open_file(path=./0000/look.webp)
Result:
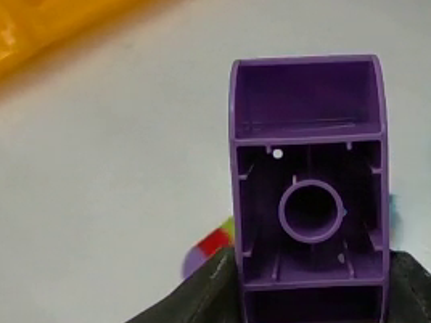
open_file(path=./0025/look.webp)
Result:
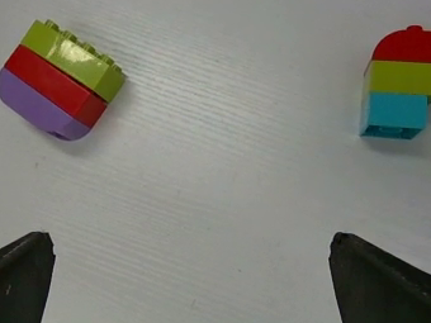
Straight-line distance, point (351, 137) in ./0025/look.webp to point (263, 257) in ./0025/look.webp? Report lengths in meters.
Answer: 0.093 m.
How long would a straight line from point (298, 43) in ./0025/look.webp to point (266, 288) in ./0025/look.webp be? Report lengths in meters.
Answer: 0.158 m.
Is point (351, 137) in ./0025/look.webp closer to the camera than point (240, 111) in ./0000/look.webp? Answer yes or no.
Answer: No.
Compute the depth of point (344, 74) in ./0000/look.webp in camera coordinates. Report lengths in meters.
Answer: 0.137 m.
